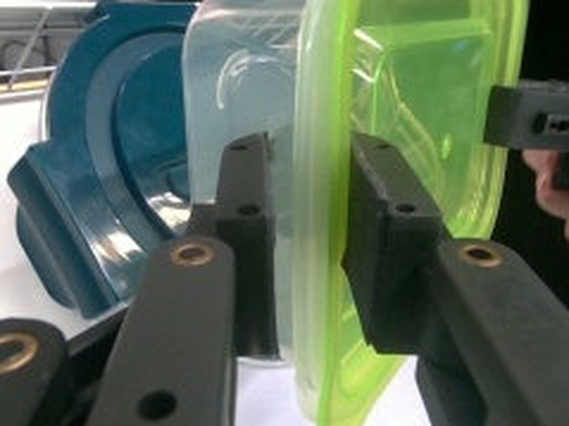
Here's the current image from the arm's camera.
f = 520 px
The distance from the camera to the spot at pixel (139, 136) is 0.159 m.
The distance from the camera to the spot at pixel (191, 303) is 0.064 m.
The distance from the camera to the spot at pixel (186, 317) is 0.062 m.
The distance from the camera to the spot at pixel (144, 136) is 0.160 m.
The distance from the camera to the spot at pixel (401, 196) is 0.085 m.
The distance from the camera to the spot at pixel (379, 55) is 0.161 m.
